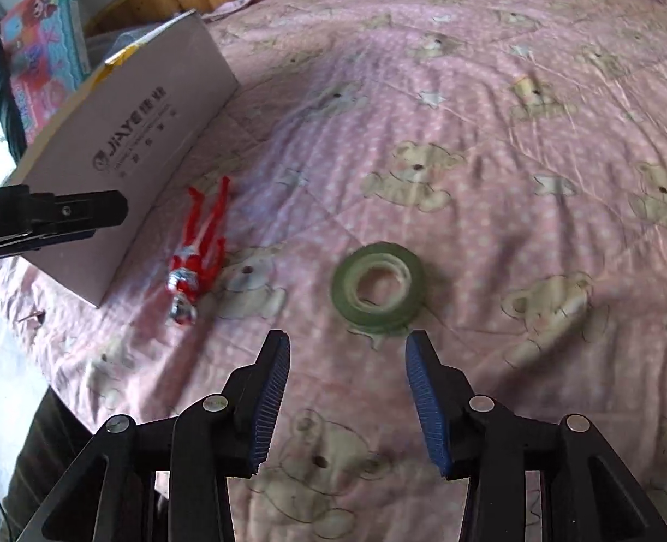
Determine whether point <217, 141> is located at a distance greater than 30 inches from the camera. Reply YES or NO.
NO
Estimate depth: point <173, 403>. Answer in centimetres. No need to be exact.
Roughly 18 centimetres
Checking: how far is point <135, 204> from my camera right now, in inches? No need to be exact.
Roughly 11 inches
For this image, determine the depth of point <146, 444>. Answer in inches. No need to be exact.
Roughly 3 inches
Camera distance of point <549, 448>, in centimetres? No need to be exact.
Roughly 6 centimetres
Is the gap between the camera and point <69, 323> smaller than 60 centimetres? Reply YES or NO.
YES
